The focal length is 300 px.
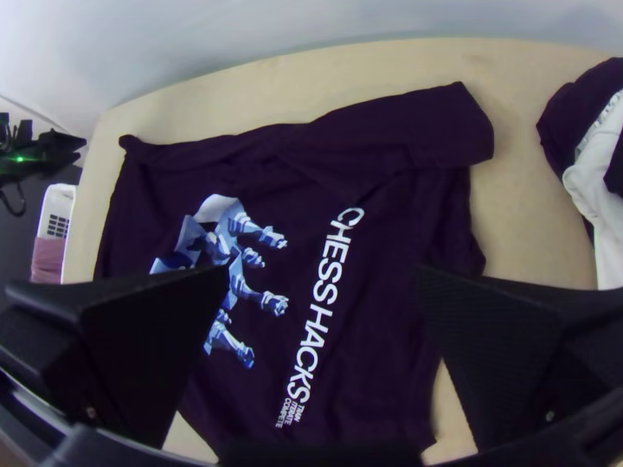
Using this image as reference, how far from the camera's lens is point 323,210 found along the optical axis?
1.025 feet

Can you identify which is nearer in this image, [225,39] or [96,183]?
[225,39]

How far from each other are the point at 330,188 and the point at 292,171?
0.175 ft

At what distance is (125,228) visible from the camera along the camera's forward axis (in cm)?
45.9

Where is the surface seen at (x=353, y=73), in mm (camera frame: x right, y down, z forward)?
(53, -202, 336)

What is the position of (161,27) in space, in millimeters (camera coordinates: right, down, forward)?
(-262, -336, 363)

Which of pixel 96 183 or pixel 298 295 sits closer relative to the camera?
pixel 298 295

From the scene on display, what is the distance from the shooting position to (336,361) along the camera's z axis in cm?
27.9

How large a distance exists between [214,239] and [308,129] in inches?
7.08

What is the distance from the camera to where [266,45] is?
41.2 cm

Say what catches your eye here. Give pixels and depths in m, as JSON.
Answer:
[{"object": "printed shirt", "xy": [392, 216], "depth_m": 0.282}]

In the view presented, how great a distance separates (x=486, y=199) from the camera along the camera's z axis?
0.25m

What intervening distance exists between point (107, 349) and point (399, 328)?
0.26 m

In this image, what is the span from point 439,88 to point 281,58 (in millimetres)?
248

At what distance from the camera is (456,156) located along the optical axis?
246mm

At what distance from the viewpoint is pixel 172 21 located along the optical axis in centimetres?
35.2

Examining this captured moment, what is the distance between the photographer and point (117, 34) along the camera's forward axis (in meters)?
0.36

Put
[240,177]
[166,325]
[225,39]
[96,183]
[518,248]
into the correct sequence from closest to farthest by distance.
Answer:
[166,325]
[518,248]
[240,177]
[225,39]
[96,183]
